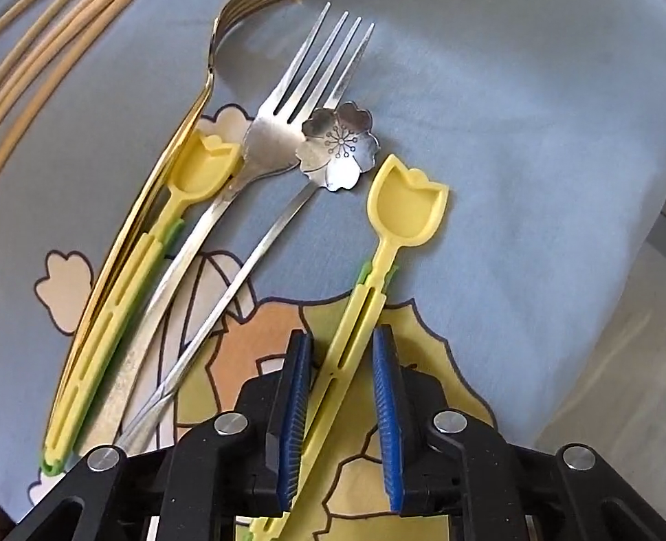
**Question:** From the camera's point of view, is point (651, 119) more than 0.1 m away? Yes or no?
**Answer:** Yes

**Question:** depth from camera for point (609, 385)
Answer in meters.
**Answer:** 0.614 m

**Question:** From this vantage point, how far off is point (297, 165) in meters?
**Answer:** 0.136 m

**Question:** I want to know how far point (453, 121) is from the camera. Answer in meters.
**Answer:** 0.135 m

**Question:** Give me the range from the camera to point (132, 70). Answer in meters.
**Answer:** 0.142 m

**Question:** quick q: point (434, 370) under 0.2 m from the cam? Yes or no?
**Answer:** Yes

